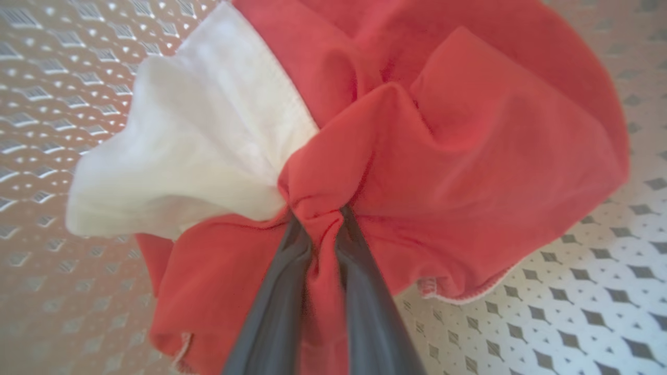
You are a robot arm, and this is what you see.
(1) Guess how far the surface at (156, 360) is from the lens. (in centimetres) Round it. Spell it out.
Solution: Thirteen centimetres
(2) How far into the scene is the surface at (133, 284), counting from the camera, in centimetres? Round it. Spell it out.
Solution: Fourteen centimetres
(3) What is the distance between the camera and the surface at (106, 289), in centimetres? Round it. Spell it out.
Solution: Thirteen centimetres
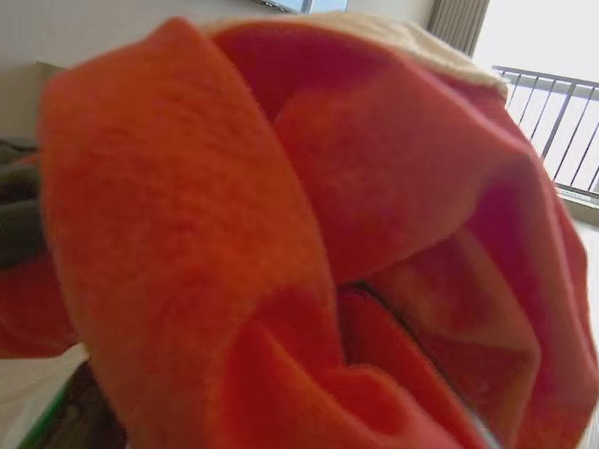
(4) Guess how far the surface at (28, 390) is from the lens. (in centimetres) Round it. Spell it out.
Solution: Seventy-three centimetres
(5) How far into the scene is the surface at (574, 66), counting from the camera, in centimetres? Round it. Spell it out.
Solution: Three hundred twelve centimetres
(6) What is the distance between the camera and the surface at (548, 98), in centimetres? Round it. Spell it out.
Solution: Three hundred twenty-one centimetres
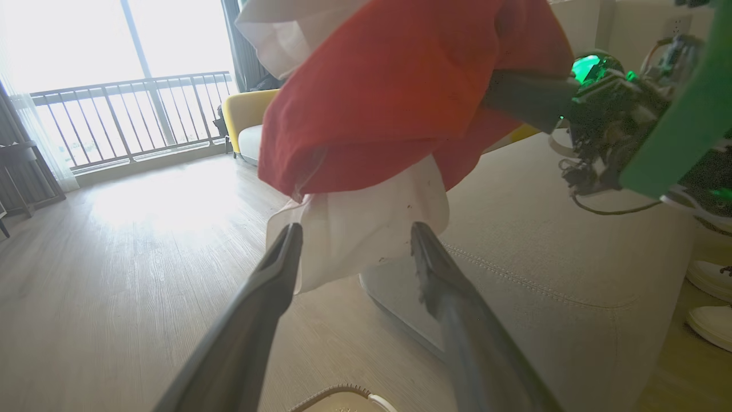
(7) Guess how far the seat @ (543, 257) is from the lens. (in centimetres) Round it. Spell it out.
Solution: Forty-two centimetres
(8) How far into the scene is the surface at (227, 67), counting from the camera, in centimetres? Round it. Spell it out.
Solution: Three hundred thirty-one centimetres
(9) What is the distance between the camera and the surface at (143, 230), in centimetres? Round it. Spell it out.
Solution: One hundred forty-nine centimetres
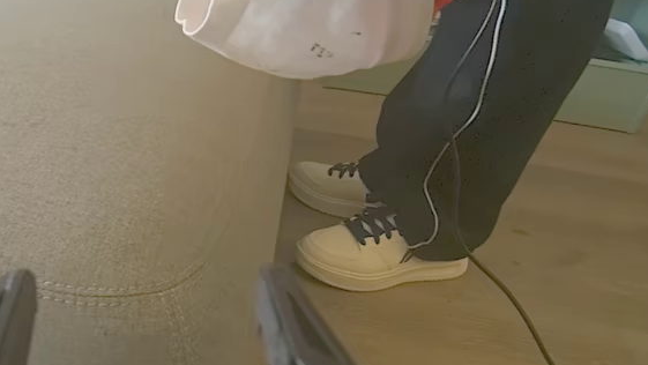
(10) Guess how far the surface at (530, 277) is from the lens. (in centimetres) Round it. Spell it out.
Solution: One hundred seven centimetres
(11) How far into the scene is the surface at (504, 312), counting from the camera, in centimetres? Round it. Spell it out.
Solution: Ninety-seven centimetres
(12) What is the distance between the camera and the surface at (536, 121), in centimetres? Round it. Spell it out.
Solution: Eighty-one centimetres
